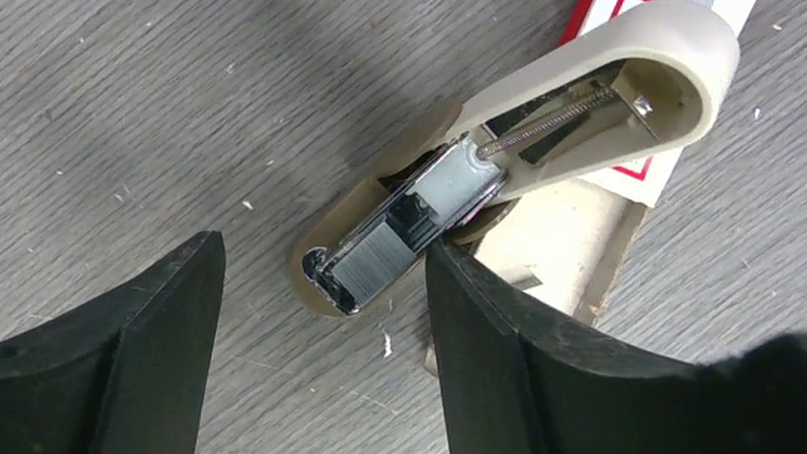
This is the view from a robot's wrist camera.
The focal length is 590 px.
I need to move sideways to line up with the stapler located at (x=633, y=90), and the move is 0.054 m to the right.
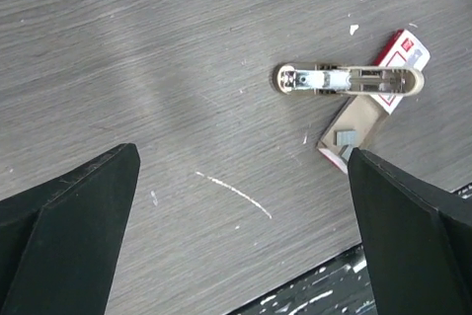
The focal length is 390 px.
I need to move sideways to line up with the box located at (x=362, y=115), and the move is 0.105 m to the right.
